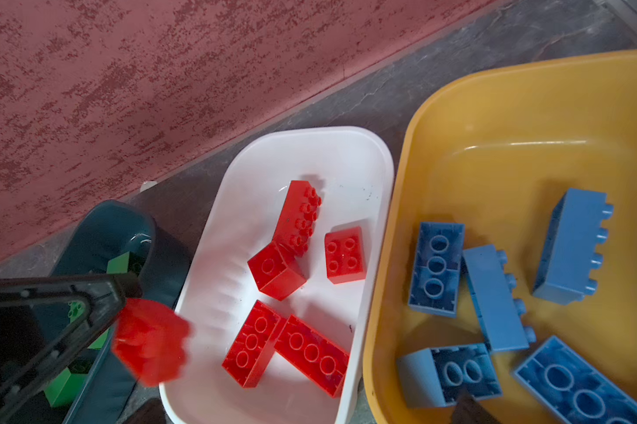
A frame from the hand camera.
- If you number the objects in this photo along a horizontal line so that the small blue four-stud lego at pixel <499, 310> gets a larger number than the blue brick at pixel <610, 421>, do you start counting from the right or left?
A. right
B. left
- A. right
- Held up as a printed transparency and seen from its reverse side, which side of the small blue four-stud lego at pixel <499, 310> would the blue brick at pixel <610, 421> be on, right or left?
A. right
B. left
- B. left
